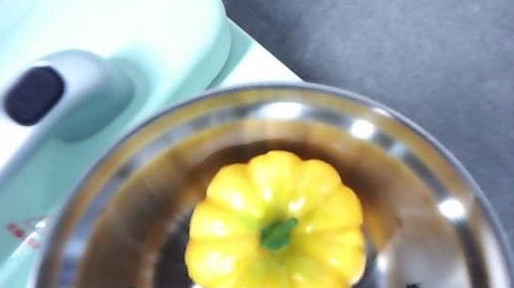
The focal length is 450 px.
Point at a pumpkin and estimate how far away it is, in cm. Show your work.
Pixel: (275, 241)
Opposite edges: (191, 220), (364, 265)
Apparent size = sqrt((364 - 191)^2 + (265 - 220)^2) = 179 px
Physical size: about 7.3 cm
Distance = focal length * physical size / apparent size = 450 * 7.3 / 179 = 18.4 cm
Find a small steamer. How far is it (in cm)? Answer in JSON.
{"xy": [442, 216], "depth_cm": 15.1}
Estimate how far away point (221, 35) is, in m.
0.213
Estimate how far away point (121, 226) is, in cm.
16.8
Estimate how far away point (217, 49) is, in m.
0.218
